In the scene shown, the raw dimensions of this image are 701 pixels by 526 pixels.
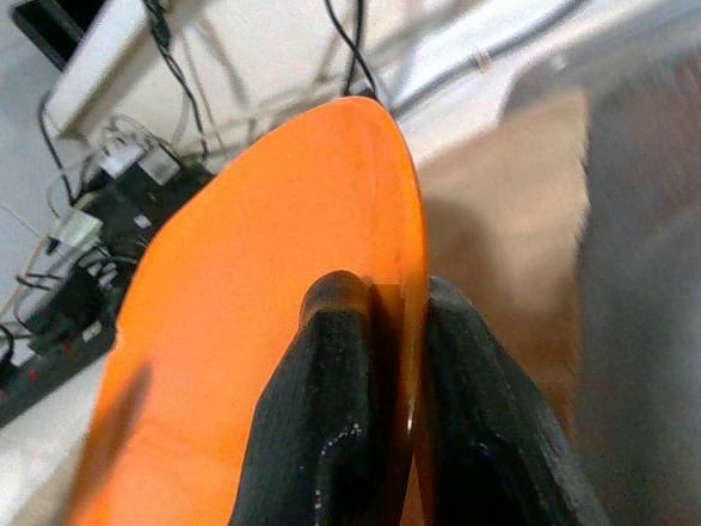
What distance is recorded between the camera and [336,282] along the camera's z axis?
0.275ft

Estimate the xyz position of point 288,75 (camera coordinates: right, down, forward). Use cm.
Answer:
(-6.1, -18.4, 46.3)

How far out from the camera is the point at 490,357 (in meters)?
0.07

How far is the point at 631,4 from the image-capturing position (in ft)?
0.92

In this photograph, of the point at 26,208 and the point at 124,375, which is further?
the point at 26,208

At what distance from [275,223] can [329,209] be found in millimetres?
29

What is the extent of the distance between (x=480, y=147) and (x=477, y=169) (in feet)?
0.07

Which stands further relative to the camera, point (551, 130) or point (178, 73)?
point (178, 73)

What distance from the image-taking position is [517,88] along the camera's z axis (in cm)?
29.1

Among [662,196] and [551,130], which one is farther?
[662,196]

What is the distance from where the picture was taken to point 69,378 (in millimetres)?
495

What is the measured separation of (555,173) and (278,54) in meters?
0.34

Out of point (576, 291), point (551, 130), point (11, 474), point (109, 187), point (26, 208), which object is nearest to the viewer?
point (576, 291)

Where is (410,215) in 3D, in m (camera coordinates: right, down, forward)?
(0.011, -0.009, 0.086)

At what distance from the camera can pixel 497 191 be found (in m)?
0.21

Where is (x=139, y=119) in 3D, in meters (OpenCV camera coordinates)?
(-0.276, -0.187, 0.613)

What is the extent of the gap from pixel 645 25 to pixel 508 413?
10.89 inches

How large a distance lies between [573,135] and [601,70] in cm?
7.5

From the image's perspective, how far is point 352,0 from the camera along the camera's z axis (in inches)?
14.97

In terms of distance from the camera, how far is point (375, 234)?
113 millimetres

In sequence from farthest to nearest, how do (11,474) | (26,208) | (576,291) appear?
(26,208) > (11,474) > (576,291)

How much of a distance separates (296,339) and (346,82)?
0.34 m

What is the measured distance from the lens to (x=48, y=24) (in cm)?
60.2
